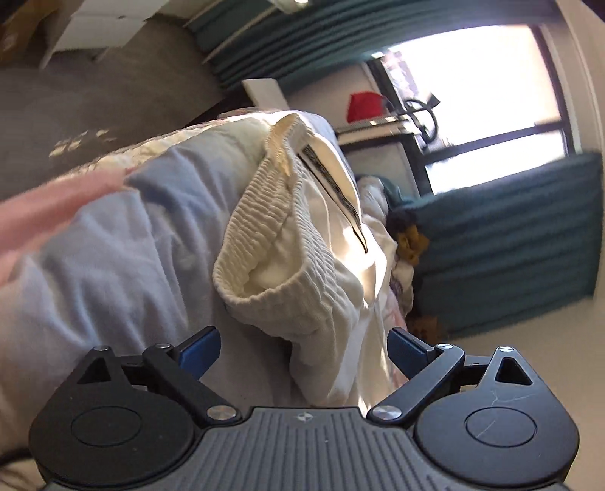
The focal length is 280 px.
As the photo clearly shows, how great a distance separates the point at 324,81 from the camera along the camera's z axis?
1456mm

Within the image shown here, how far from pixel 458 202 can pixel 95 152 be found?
184.2cm

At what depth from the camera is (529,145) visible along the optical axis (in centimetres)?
139.8

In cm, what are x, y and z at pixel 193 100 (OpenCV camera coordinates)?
(-59.3, -86.9, 123.4)

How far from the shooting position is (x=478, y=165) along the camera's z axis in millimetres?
1609

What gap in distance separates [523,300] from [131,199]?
2.56m

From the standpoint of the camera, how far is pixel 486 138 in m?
1.50

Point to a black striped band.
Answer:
(336, 188)

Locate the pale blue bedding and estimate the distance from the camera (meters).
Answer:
(113, 264), 0.113 meters

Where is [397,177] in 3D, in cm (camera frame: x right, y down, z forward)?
(59.3, -55.5, 168.8)

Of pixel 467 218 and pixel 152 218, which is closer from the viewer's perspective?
pixel 152 218

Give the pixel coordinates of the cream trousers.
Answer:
[329, 234]

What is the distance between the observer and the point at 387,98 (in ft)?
4.76

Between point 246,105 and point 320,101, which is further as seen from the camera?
point 320,101

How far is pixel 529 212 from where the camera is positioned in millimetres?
1473

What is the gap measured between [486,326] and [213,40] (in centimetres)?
299.3

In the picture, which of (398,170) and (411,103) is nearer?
(411,103)

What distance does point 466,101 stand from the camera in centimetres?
141.7

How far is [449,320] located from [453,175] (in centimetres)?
116.2

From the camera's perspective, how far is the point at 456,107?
4.812 feet
